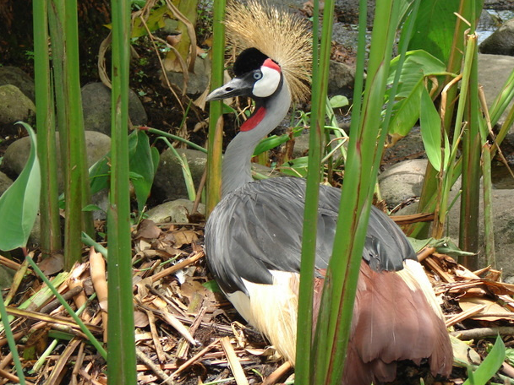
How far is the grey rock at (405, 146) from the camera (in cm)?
488.3
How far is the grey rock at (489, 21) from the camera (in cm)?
733.4
